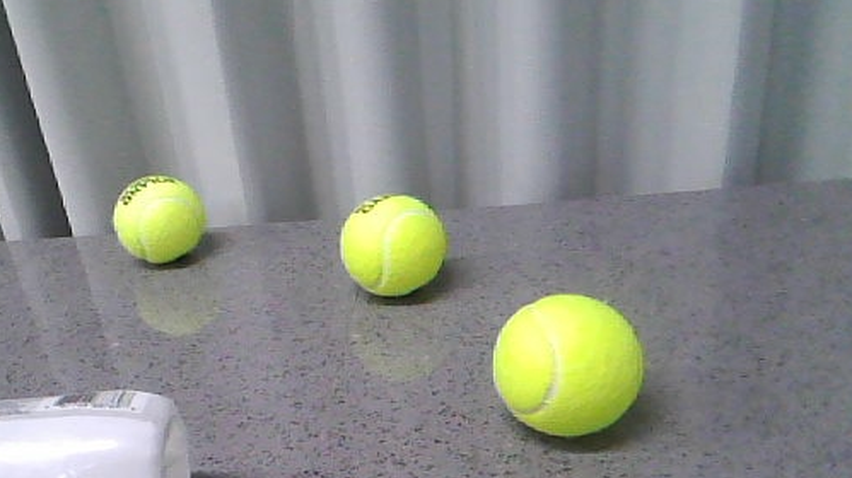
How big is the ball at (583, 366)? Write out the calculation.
Actual size ≈ 6.4 cm
Edge pixels: (494, 366), (642, 366)
Apparent size = 642 - 494 = 148 px
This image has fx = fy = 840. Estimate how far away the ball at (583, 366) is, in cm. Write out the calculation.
Depth = focal length * actual size / apparent size = 840 * 6.4 / 148 = 36.3 cm
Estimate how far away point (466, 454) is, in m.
0.40
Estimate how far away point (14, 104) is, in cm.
70.9
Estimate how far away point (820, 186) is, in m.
0.61
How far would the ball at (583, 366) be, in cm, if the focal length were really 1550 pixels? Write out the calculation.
Depth = focal length * actual size / apparent size = 1550 * 6.4 / 148 = 67.0 cm
